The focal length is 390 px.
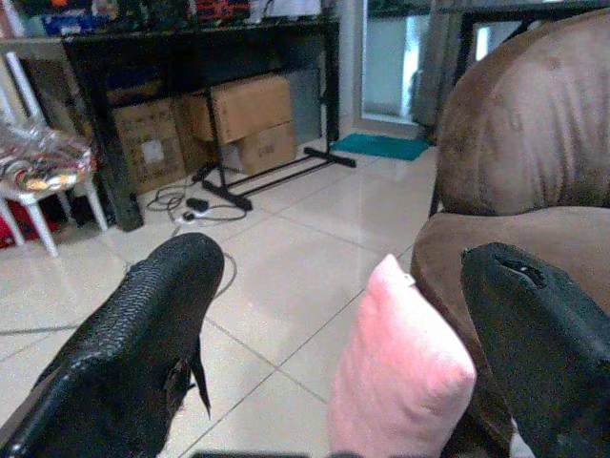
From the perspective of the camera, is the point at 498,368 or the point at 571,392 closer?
the point at 571,392

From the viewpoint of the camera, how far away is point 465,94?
2.239 ft

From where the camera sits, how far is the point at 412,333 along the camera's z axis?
0.531 m

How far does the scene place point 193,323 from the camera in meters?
0.084

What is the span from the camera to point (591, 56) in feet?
2.253

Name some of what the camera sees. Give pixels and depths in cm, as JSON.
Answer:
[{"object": "pink pillow", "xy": [400, 373], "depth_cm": 51.4}]

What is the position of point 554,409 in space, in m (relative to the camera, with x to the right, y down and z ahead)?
(0.043, 0.032, 0.068)

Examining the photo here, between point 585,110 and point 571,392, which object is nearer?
point 571,392

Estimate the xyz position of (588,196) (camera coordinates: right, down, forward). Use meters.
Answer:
(0.535, -0.061, 0.738)

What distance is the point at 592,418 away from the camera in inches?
2.47

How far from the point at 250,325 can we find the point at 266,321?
4.4 cm

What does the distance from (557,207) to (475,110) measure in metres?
0.256

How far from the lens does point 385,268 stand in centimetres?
66.2

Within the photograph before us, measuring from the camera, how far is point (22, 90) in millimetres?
1440

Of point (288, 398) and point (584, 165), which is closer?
point (584, 165)

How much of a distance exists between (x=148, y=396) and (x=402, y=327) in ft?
1.699

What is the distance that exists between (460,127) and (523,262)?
2.164 feet

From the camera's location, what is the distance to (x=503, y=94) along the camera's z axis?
659 millimetres
